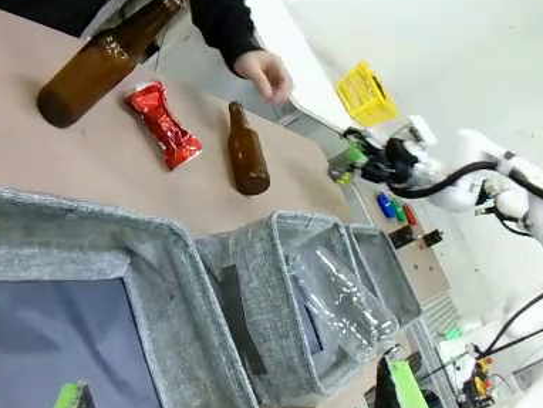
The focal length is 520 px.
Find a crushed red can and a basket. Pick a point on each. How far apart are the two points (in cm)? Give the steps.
Crushed red can: pixel (179, 144), depth ≈ 65.7 cm
Basket: pixel (366, 101), depth ≈ 231.5 cm
Offset across the image ≈ 94.9 cm
Depth offset = 231.5 - 65.7 = 165.8 cm
Total distance = √(offset across the image² + depth offset²) = √(94.9² + 165.8²) = 191.0 cm
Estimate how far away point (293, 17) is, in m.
2.13
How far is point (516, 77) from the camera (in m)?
3.04
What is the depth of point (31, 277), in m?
0.41
